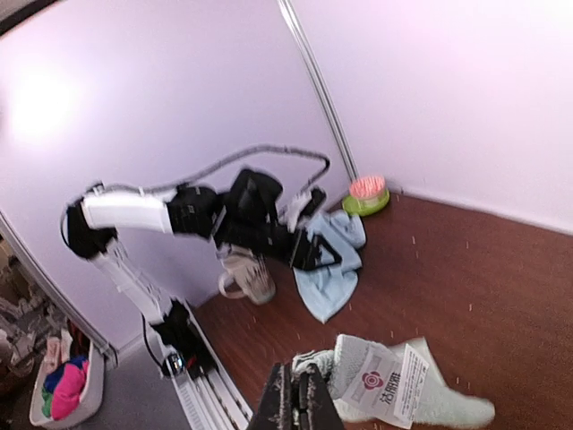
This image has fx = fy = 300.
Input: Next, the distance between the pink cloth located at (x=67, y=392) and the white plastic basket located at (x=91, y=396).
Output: Around 7.4 centimeters.
